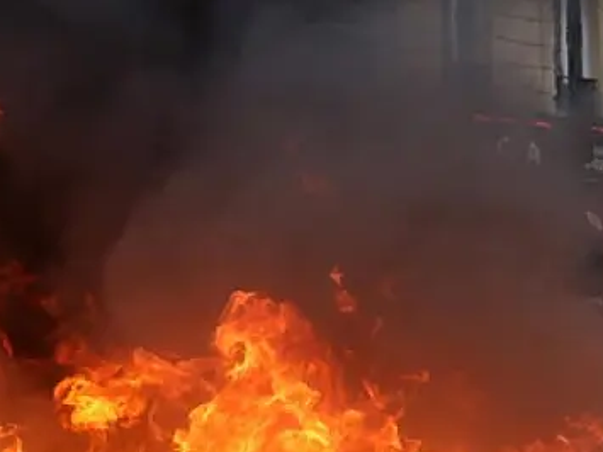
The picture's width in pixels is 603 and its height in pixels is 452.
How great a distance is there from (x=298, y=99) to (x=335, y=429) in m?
0.83

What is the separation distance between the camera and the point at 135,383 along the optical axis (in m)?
4.24

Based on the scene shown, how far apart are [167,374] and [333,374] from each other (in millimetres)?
417

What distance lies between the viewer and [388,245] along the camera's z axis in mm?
4201

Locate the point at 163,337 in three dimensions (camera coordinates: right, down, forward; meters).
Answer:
(-0.34, 0.28, 4.21)

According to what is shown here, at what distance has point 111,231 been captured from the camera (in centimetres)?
428

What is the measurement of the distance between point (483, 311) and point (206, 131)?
33.5 inches

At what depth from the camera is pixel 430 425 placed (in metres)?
4.17

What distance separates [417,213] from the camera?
13.9 feet

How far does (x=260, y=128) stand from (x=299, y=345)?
55cm

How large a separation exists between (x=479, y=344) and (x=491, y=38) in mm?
838

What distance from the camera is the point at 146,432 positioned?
4210 mm

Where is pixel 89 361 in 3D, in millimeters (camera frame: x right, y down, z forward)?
(-533, 345, 4337)

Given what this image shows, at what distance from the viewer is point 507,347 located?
434 centimetres

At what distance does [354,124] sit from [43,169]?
0.80m

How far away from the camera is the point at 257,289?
4139mm

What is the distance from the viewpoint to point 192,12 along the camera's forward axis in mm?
4277

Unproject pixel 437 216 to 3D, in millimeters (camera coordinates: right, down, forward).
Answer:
(348, -24, 4249)
